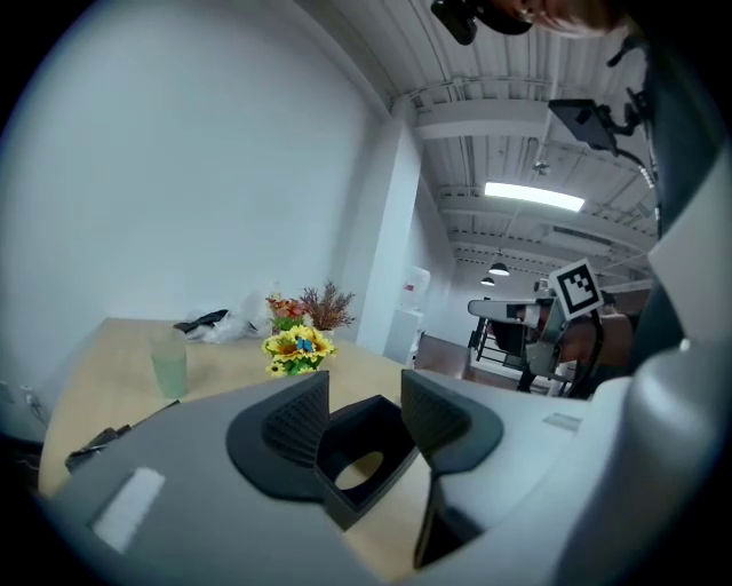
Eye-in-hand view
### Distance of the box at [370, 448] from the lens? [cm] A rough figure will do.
29 cm.

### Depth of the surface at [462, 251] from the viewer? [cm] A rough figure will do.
444 cm.

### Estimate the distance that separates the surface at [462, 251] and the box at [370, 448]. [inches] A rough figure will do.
203 in.

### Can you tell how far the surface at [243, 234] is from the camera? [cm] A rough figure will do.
67 cm.

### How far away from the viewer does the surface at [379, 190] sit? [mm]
1174 mm.

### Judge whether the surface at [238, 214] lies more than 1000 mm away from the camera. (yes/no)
No.

